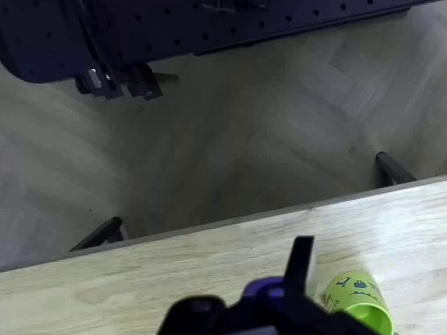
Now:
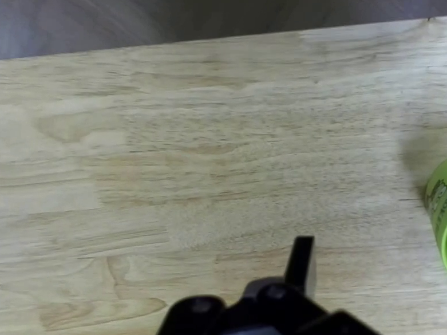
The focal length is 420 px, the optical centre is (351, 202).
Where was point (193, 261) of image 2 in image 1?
out of view
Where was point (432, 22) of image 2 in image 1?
[312, 210]
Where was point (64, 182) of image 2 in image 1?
[93, 328]
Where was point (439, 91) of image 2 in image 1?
[323, 244]
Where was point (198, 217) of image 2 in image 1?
out of view
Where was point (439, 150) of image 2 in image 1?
[330, 274]
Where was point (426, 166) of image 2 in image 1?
[323, 284]
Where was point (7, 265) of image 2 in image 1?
out of view
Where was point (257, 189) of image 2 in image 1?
hidden
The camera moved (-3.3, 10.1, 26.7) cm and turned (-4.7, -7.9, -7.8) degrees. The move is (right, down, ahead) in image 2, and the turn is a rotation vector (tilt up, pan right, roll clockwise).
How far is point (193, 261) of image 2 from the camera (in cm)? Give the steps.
In image 1: out of view, so can't triangulate
Depth by eye ≈ 41.5 cm
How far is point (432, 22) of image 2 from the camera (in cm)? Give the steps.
In image 1: (312, 210)
Lens distortion: small
Without the rotation = (312, 210) rotated by (4.7, 7.9, 7.8) degrees = (371, 174)
Parallax in y = 174 - 22 = 152 px
Pixels from centre = 174 - 202 = -28 px
Depth = (focal length × move down - pixels from centre × move ahead) / parallax = (420 × 10.1 - (-28) × 26.7) / 152 = (4242 - (-747.6)) / 152 = 4989.6 / 152 = 32.8 cm
